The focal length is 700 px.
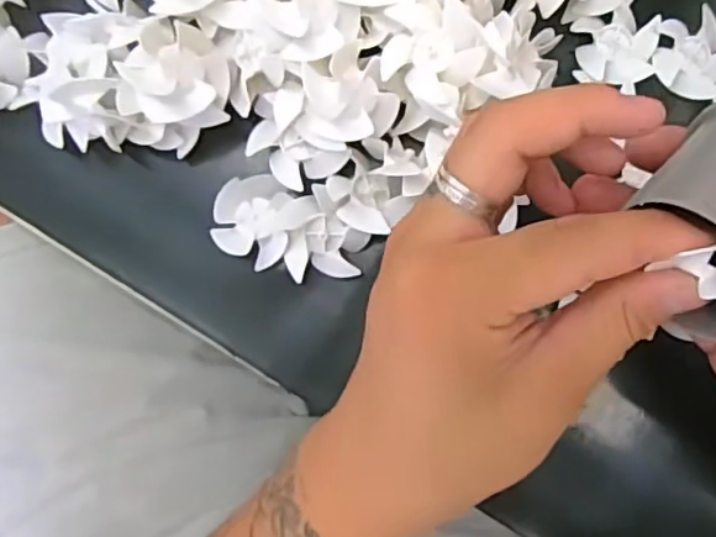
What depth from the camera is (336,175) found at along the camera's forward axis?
1.033 ft

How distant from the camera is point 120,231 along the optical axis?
0.34 metres

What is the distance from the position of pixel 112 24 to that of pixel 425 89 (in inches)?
5.26

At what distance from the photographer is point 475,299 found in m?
0.18

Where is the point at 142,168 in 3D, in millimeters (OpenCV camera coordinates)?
(-93, -46, 334)

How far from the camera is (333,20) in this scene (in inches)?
11.36

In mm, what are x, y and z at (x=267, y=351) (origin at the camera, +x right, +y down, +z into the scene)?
(-39, 37, 337)

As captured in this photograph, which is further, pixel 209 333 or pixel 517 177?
pixel 209 333

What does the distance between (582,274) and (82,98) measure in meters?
0.23

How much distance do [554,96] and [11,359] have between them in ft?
1.30

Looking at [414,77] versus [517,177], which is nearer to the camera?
[517,177]

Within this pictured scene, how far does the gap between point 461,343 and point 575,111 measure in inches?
2.78

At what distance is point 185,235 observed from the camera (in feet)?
1.10

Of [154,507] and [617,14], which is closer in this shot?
[617,14]

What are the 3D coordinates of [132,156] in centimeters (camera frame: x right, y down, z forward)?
(-9.7, -5.1, 33.2)

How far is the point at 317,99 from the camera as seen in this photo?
0.954 feet

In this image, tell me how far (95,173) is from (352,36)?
13.0cm

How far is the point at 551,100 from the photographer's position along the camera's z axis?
0.601ft

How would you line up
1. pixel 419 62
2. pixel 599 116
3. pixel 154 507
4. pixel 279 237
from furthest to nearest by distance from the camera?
pixel 154 507, pixel 279 237, pixel 419 62, pixel 599 116

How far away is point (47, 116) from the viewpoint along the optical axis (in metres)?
0.32

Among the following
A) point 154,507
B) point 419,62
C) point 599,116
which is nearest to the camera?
point 599,116

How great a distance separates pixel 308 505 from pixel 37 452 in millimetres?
285

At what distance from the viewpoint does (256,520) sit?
24.9 centimetres
